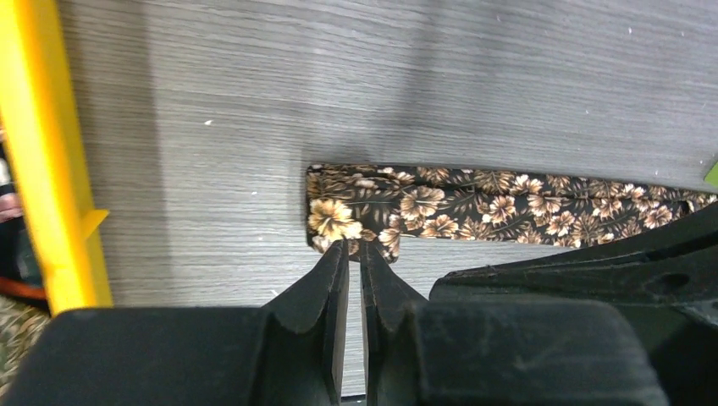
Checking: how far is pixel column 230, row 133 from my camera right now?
about 19.2 centimetres
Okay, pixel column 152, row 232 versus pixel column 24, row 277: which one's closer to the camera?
pixel column 24, row 277
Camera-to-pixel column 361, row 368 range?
about 29.3 centimetres
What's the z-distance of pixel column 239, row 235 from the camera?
about 21.8 centimetres
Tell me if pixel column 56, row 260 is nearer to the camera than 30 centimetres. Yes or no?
yes
